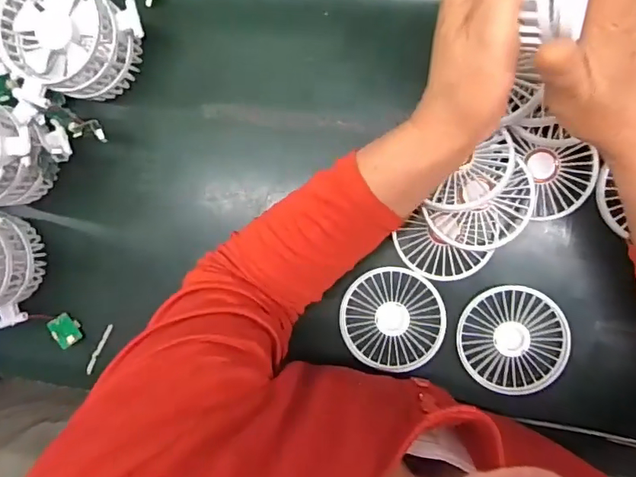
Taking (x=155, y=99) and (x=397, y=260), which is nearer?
(x=397, y=260)

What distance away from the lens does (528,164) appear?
405 mm

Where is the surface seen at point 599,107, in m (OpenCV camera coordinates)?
(0.155, -0.072, 0.271)

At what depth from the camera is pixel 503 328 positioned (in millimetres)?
418

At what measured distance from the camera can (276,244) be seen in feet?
1.171

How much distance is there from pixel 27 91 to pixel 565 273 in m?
0.469

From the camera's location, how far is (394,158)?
0.305 meters

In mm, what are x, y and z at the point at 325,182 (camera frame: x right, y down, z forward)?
(5, -38, 343)

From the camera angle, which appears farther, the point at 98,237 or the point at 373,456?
the point at 98,237

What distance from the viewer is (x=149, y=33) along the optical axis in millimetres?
470

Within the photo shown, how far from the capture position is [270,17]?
0.453 m

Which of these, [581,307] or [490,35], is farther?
[581,307]

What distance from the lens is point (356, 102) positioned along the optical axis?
44.5cm

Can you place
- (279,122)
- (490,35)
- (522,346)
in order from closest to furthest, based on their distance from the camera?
1. (490,35)
2. (522,346)
3. (279,122)

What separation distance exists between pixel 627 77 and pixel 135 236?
41.5cm

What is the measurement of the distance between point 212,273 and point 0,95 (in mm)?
258

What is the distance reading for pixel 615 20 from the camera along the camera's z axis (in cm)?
25.3

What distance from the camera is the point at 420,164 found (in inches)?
11.87

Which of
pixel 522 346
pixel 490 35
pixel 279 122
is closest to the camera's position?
pixel 490 35

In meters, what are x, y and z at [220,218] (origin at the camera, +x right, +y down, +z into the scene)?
(-0.091, -0.019, 0.474)

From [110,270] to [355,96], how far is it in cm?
28.3

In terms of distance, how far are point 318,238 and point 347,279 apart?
104 millimetres

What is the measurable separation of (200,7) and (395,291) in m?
0.310
